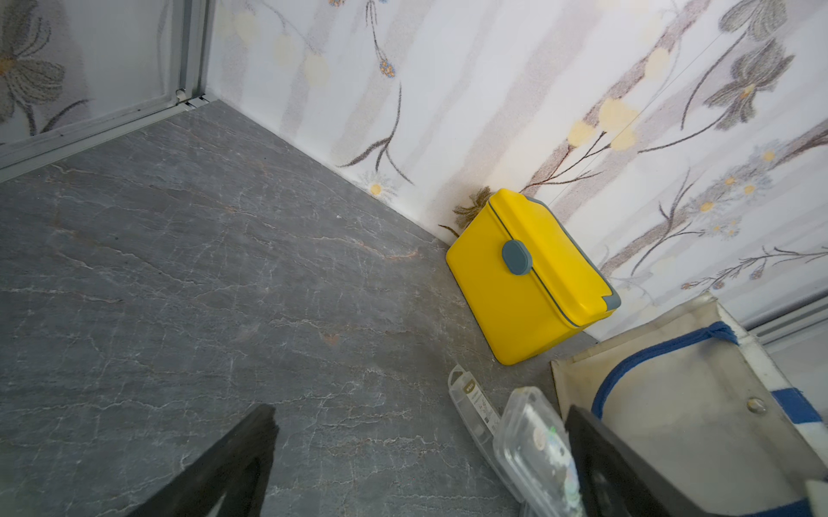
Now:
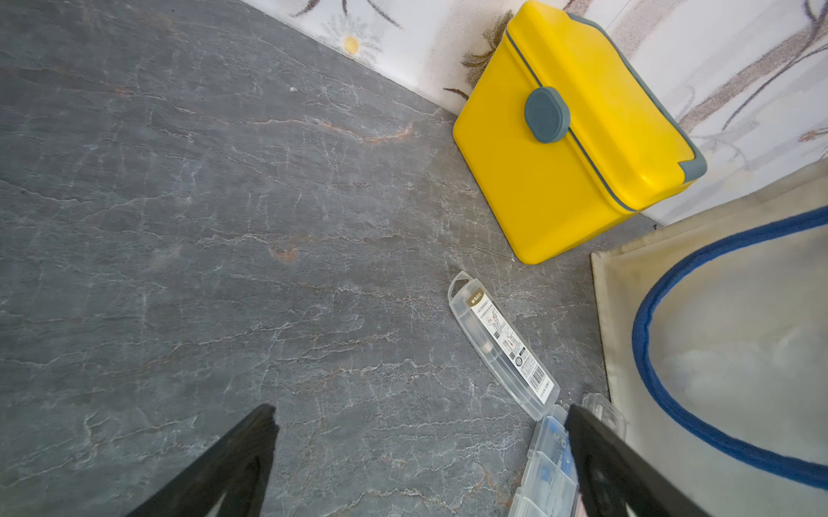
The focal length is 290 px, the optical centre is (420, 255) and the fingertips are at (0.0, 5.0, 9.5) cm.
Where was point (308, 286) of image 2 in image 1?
[346, 365]
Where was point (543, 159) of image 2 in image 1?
[515, 285]
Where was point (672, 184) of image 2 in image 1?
[599, 311]
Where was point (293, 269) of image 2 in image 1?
[335, 350]
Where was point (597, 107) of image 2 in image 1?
[549, 256]
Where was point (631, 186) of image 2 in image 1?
[574, 310]
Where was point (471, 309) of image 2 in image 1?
[466, 395]
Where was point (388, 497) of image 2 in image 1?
out of view
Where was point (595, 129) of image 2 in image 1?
[548, 270]
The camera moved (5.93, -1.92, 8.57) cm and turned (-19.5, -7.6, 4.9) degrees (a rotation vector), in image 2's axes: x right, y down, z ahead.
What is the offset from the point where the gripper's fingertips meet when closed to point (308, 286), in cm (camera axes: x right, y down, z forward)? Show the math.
Match in image 1: (346, 365)
Lens distortion: small
Without the rotation = (346, 365) rotated by (19.5, 7.6, -4.9) degrees = (394, 264)
Disparity in x = 394 - 308 = 86 px
Pixels from centre = 394 - 420 = -26 px
Depth = (focal length * move right - pixels from centre * move ahead) / disparity = (290 * 5.93 - (-26) * 8.57) / 86 = (1719.7 - (-222.82)) / 86 = 1942.52 / 86 = 22.6 cm
Right of the camera = (x - centre x) * depth / focal length = (308 - 420) * 22.6 / 290 = -8.7 cm
Down from the camera = (y - centre y) * depth / focal length = (286 - 255) * 22.6 / 290 = 2.4 cm
Offset = (right, down, depth) - fingertips = (-8.7, 2.4, 22.6) - (0.0, 5.0, 9.5) = (-8.7, -2.6, 13.1) cm
Between the fingers? no
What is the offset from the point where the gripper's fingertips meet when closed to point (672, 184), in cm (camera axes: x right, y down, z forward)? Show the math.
Match in image 1: (599, 311)
Lens distortion: small
Without the rotation = (599, 311) rotated by (19.5, 7.6, -4.9) degrees = (658, 193)
Disparity in x = 658 - 672 = -14 px
Pixels from centre = 658 - 420 = 238 px
Depth = (focal length * move right - pixels from centre * move ahead) / disparity = (290 * 5.93 - 238 * 8.57) / (-14) = (1719.7 - 2039.66) / (-14) = -319.96 / (-14) = 22.9 cm
Right of the camera: about 19.9 cm
Down from the camera: about -5.3 cm
Offset = (right, down, depth) - fingertips = (19.9, -5.3, 22.9) - (0.0, 5.0, 9.5) = (19.9, -10.3, 13.4) cm
Between the fingers? no
